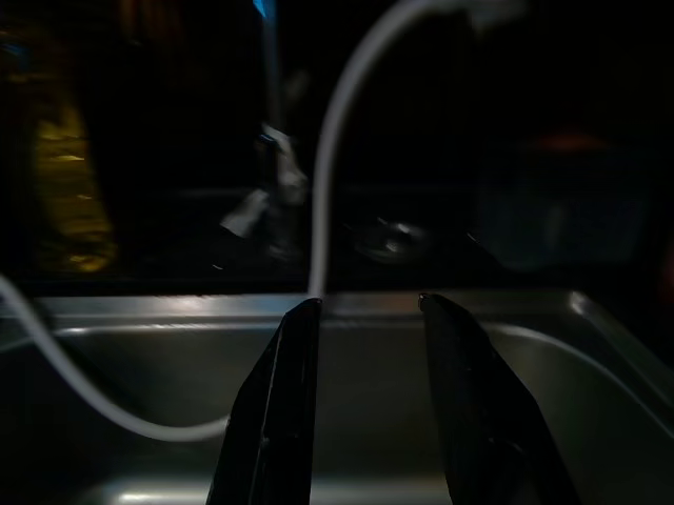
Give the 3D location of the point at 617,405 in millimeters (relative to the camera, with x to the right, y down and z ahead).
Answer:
(195, 114, 294)

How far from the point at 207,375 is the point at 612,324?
0.34 metres

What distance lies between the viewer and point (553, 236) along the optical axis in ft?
1.23

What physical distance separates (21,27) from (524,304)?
0.47m

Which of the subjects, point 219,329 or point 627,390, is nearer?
point 627,390

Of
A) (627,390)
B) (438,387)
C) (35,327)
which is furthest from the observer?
(35,327)

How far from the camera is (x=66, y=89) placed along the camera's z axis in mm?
359

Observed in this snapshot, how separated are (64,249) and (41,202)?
49 millimetres

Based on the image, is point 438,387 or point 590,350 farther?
point 590,350

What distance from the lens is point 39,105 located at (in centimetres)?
36.7

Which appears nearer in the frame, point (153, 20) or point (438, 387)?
point (438, 387)

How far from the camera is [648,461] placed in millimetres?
267

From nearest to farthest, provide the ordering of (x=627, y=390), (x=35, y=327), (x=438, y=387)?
1. (x=438, y=387)
2. (x=627, y=390)
3. (x=35, y=327)

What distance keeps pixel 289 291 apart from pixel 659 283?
0.30 metres

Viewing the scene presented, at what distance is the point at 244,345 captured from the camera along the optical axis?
373mm

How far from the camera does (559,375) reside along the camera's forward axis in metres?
0.33

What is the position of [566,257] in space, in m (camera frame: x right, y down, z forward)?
(0.206, 0.014, 0.382)

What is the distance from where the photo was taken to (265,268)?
403 mm

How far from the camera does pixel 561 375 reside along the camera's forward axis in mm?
333

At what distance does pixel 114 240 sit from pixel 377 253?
25.7cm

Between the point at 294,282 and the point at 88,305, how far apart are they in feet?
0.61

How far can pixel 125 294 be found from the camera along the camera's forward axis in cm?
39.2

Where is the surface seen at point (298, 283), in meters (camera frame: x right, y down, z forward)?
(-0.035, 0.038, 0.389)
